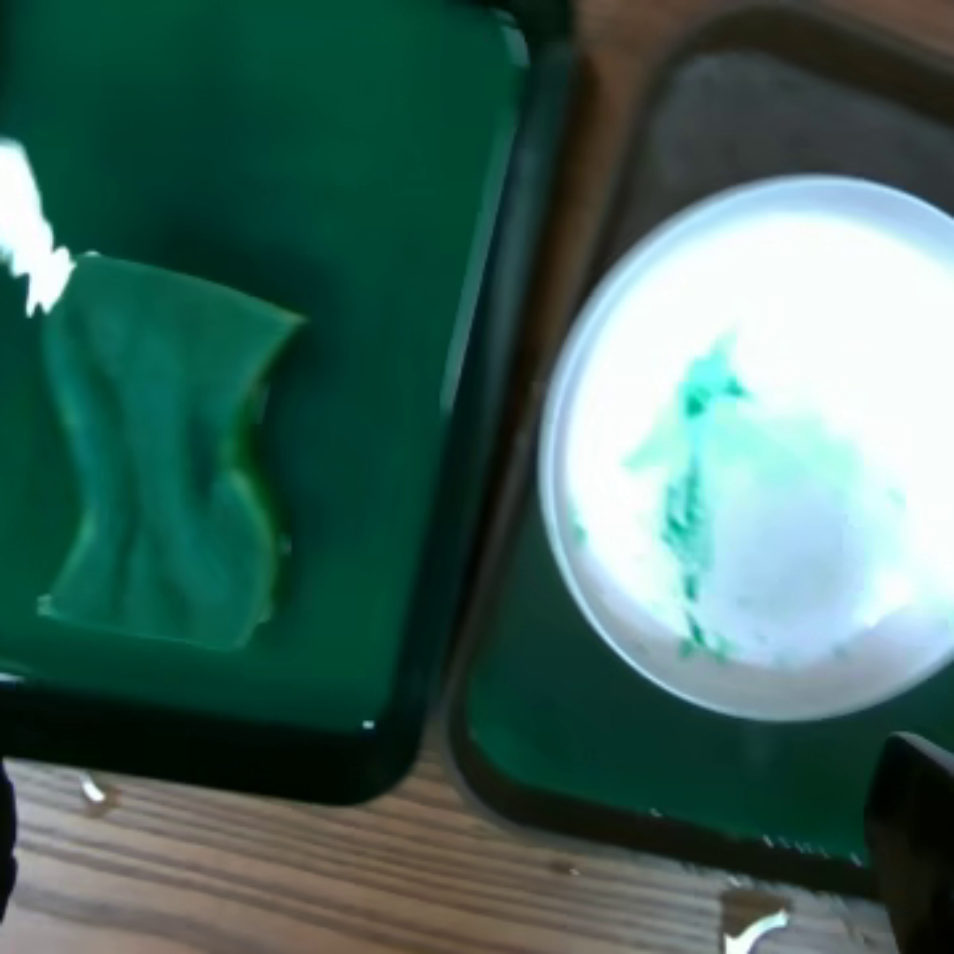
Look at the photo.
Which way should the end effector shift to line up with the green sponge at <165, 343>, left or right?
left
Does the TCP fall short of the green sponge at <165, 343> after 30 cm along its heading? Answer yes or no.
No.
